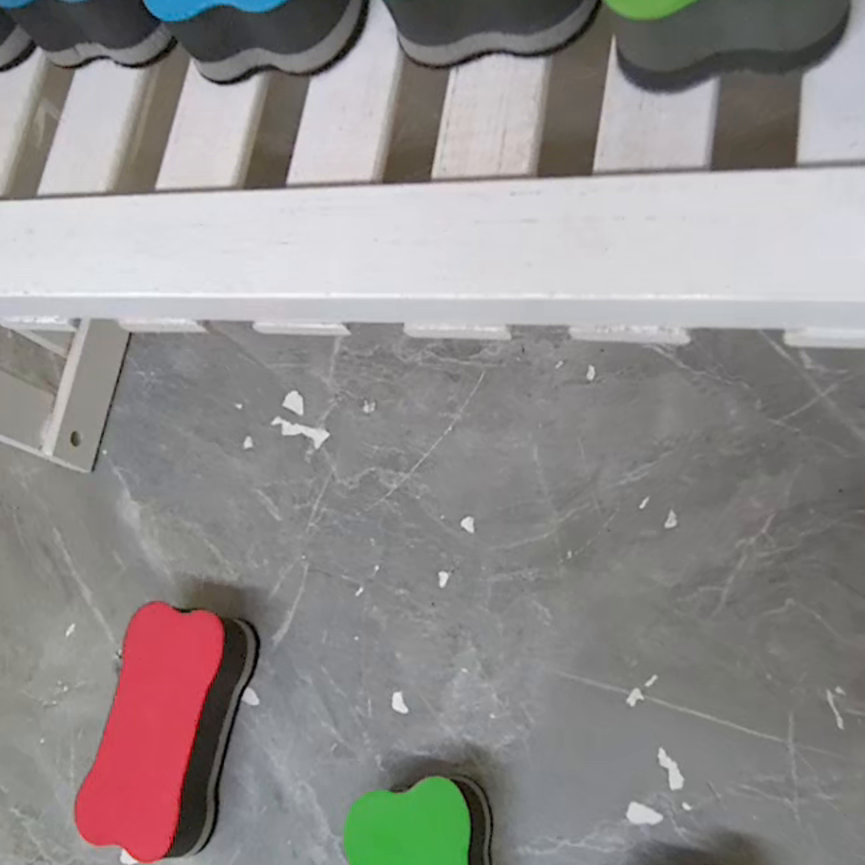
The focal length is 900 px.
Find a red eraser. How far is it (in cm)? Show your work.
Pixel: (147, 791)
Edges: (108, 717), (222, 751)
Apparent size = √((222 - 108)² + (751 - 717)²) = 119 px
True size ≈ 3.8 cm
Depth = focal length · true size / apparent size = 900 · 3.8 / 119 = 28.7 cm
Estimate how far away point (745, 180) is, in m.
0.13
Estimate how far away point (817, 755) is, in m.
0.24
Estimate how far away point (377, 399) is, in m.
0.31
